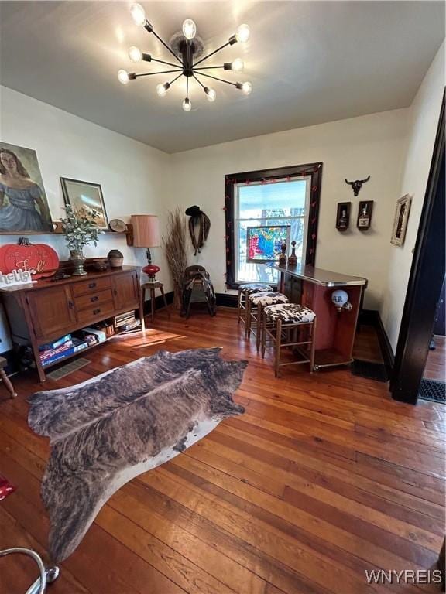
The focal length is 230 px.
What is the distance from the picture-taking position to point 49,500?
123 cm

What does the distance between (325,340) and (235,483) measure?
1742 mm

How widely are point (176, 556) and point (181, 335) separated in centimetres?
232

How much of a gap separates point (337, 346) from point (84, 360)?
281cm

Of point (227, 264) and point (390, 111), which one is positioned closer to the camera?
point (390, 111)

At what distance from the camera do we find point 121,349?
285cm

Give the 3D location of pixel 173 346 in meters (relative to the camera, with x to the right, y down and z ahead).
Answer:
(-0.62, 0.61, 2.89)

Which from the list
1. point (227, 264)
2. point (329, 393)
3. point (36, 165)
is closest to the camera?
point (329, 393)

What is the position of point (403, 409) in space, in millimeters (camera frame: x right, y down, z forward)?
(1402, 877, 1806)

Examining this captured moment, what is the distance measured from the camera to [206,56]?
1850mm

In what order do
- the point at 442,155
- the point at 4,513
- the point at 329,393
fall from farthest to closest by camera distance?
the point at 329,393
the point at 442,155
the point at 4,513

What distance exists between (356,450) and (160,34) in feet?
10.4

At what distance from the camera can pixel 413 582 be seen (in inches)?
36.3

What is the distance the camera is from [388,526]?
3.59ft

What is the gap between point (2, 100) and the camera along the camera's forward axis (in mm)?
2217

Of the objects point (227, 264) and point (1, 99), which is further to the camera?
point (227, 264)

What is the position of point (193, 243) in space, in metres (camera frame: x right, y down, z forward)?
(-0.55, -0.99, 4.28)

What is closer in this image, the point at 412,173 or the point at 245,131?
the point at 412,173

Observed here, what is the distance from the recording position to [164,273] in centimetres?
443

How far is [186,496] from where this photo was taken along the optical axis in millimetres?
1241

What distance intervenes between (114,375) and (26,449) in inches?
32.4

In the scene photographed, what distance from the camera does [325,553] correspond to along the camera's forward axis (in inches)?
39.5

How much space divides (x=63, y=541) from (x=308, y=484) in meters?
1.23
